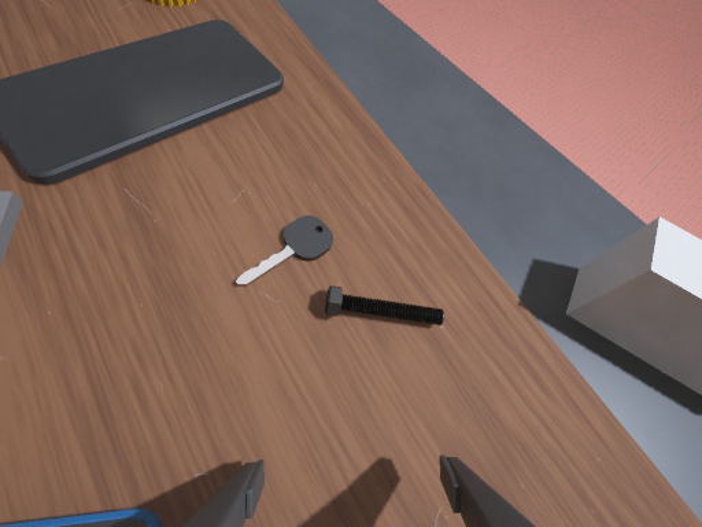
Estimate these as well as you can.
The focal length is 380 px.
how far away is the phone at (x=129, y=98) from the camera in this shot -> Approximately 199 millimetres
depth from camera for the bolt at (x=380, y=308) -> Approximately 169 millimetres
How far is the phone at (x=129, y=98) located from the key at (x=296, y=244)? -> Approximately 121 millimetres
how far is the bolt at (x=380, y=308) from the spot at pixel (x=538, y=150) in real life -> Approximately 173 millimetres
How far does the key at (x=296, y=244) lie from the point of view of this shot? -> Approximately 182 millimetres
